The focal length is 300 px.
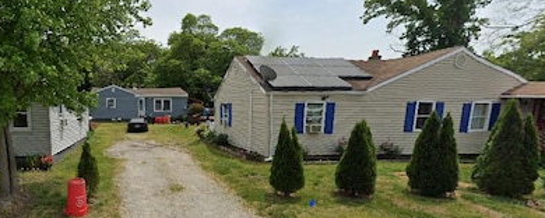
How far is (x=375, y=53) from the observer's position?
18.4 metres

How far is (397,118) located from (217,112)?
379 inches

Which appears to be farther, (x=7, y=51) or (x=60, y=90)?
(x=60, y=90)

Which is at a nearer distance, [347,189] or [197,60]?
[347,189]

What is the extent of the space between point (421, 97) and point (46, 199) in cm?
1277

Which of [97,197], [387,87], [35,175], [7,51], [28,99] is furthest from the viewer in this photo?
[387,87]

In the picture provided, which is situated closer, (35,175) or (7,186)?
(7,186)

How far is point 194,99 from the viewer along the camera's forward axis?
3528 cm

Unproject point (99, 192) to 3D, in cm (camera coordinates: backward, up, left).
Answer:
(-697, -197, 413)

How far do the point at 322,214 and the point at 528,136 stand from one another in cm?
523

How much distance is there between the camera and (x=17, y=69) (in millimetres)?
4545

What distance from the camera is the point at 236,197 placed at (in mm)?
7104

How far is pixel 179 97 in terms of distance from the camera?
3012cm

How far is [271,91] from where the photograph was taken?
35.7ft

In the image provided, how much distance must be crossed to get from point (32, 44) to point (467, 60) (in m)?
14.3

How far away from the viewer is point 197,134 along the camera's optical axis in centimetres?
1835

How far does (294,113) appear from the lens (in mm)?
11276

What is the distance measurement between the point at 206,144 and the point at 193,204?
8814 millimetres

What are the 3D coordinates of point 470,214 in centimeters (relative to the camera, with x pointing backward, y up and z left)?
(-631, -208, -387)

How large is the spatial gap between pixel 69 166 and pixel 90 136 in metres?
8.70

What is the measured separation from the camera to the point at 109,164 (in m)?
10.2

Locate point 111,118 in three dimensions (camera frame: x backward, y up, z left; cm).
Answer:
(-2873, -88, 1606)

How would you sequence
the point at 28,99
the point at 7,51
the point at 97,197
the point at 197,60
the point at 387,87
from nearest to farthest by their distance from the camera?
1. the point at 7,51
2. the point at 28,99
3. the point at 97,197
4. the point at 387,87
5. the point at 197,60
